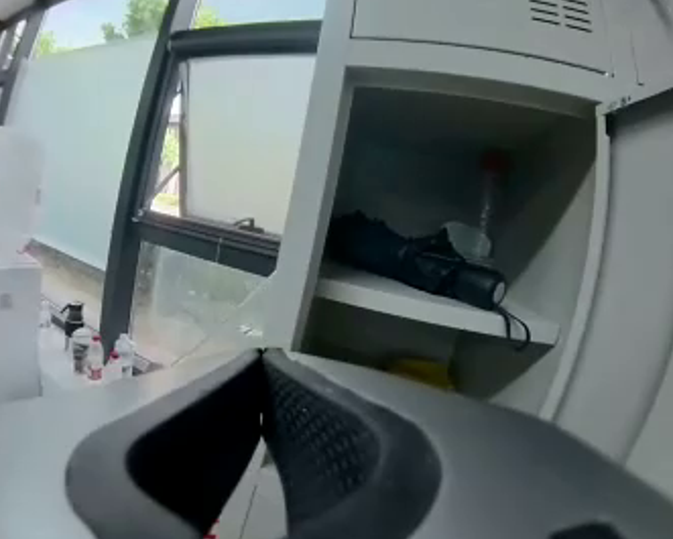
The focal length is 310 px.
Between the umbrella located at (421, 261) and the surface at (151, 222), the more distant from the lens is the surface at (151, 222).
Measured from the camera, the surface at (340, 45) is 0.244 m away.
The range from the camera to the surface at (163, 153) is 1.149 m.
The distance from the camera to the surface at (527, 153) is 0.427 m.
The distance from the surface at (527, 153) to the umbrella located at (421, 261) is 0.252 m.
The direct distance between the surface at (507, 279) and the surface at (151, 222) works out to 1.195 m.
